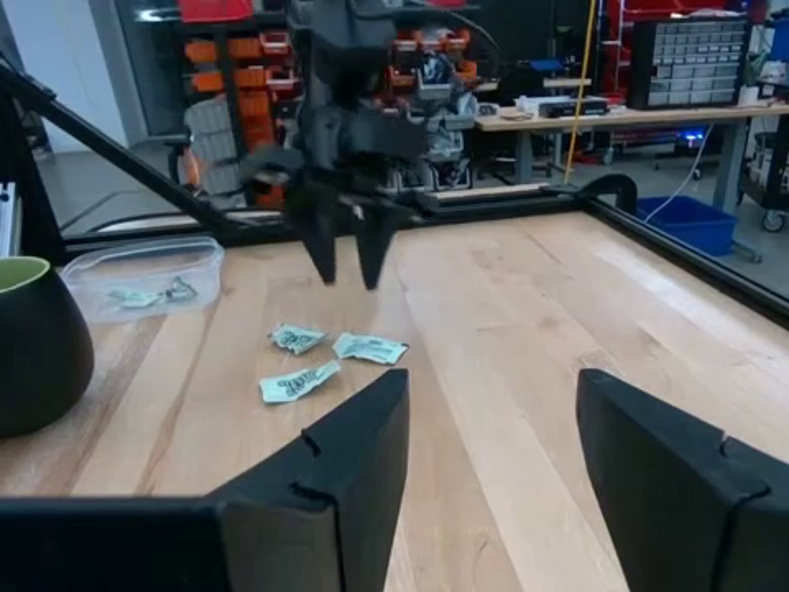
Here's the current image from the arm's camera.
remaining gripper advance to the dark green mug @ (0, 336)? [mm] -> 198 millimeters in the pointing direction.
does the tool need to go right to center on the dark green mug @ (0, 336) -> No
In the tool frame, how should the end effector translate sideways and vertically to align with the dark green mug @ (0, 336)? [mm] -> Go 280 millimeters left and 80 millimeters down.
